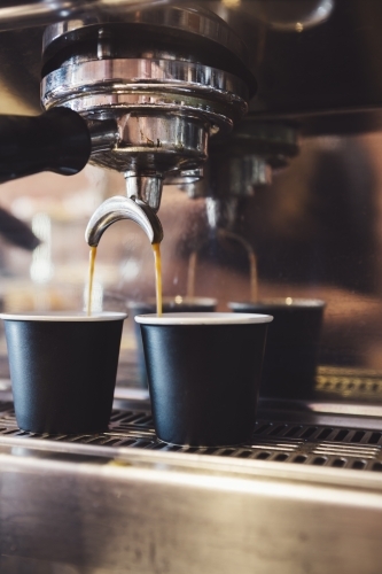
Operator: From the camera, how far is the portafilter spout at 123,212 (metres)?
Robot: Looking through the camera, the portafilter spout at 123,212 is about 0.521 m away.
Operator: Distance of the black espresso cup at 204,375 from camera < 0.2 m? (yes/no)
Robot: No.
Operator: Quick one: depth of the dark cup rim at 203,318 (metres)?
Robot: From where the picture was taken, the dark cup rim at 203,318 is about 0.496 m away.
